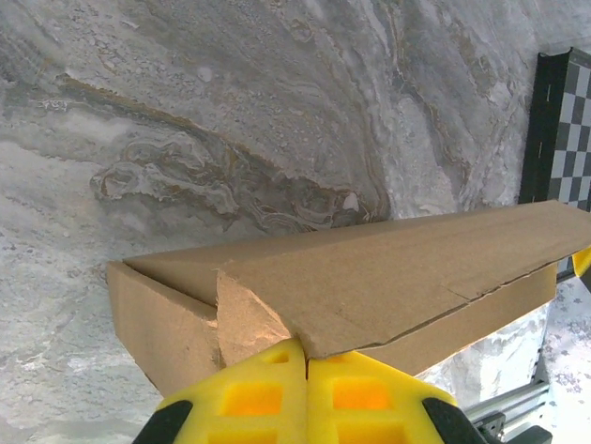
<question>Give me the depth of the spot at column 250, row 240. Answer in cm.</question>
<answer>30.7 centimeters.</answer>
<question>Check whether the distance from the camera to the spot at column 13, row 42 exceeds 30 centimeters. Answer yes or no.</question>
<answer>No.</answer>
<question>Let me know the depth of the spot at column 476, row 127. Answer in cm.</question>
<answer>46.6 centimeters.</answer>
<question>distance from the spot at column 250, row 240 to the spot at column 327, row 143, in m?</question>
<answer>0.113 meters.</answer>
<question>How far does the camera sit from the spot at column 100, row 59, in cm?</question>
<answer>22.4 centimeters.</answer>
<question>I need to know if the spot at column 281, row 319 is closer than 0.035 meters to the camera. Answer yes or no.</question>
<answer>No.</answer>
